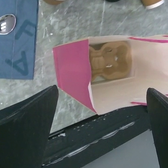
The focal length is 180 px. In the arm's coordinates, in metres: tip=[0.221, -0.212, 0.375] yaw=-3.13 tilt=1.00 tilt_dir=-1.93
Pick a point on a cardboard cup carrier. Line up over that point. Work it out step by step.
Cardboard cup carrier: pixel (107, 60)
Spot straight below the gripper: (38, 76)
Gap right in the image: about 0.193 m
Gap up in the image: about 0.048 m
Image right, in the arm's axes = (cos(yaw), sin(yaw)) = (cos(-3.13), sin(-3.13)) = (-1.000, -0.012)
Image up, in the arm's axes = (-sin(yaw), cos(yaw)) = (0.012, -1.000)
Move = gap right * image right + gap up * image up = 0.193 * (-1.000, -0.012) + 0.048 * (0.012, -1.000) = (-0.192, -0.050) m
Target = tip + move = (0.221, -0.212) + (-0.192, -0.050) = (0.029, -0.262) m
Length of the move = sqrt((-0.192)^2 + (-0.050)^2) = 0.198 m
Lined up already (within 0.02 m)? 0.198 >= 0.02, so no
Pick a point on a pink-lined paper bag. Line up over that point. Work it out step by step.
Pink-lined paper bag: pixel (156, 72)
Spot straight below the gripper: (38, 76)
Gap right in the image: about 0.242 m
Gap up in the image: about 0.015 m
Image right, in the arm's axes = (cos(yaw), sin(yaw)) = (cos(-3.13), sin(-3.13)) = (-1.000, -0.012)
Image up, in the arm's axes = (-sin(yaw), cos(yaw)) = (0.012, -1.000)
Move = gap right * image right + gap up * image up = 0.242 * (-1.000, -0.012) + 0.015 * (0.012, -1.000) = (-0.242, -0.018) m
Target = tip + move = (0.221, -0.212) + (-0.242, -0.018) = (-0.021, -0.230) m
Length of the move = sqrt((-0.242)^2 + (-0.018)^2) = 0.243 m
Lined up already (within 0.02 m)? 0.243 >= 0.02, so no
